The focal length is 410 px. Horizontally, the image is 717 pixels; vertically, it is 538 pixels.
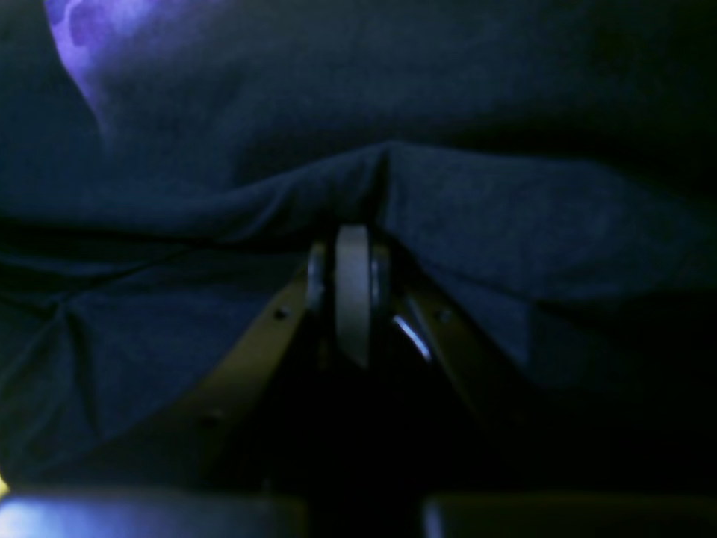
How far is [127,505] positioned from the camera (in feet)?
0.113

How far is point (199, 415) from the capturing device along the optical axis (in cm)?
5.7

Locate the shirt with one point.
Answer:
(475, 223)

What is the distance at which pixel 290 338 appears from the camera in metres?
0.076

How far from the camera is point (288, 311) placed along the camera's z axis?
0.278ft

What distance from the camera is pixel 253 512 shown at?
3.4cm

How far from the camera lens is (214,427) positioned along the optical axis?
5.5 centimetres

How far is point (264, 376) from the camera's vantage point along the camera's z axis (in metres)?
0.065

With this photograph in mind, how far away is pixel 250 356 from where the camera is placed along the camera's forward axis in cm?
7.1
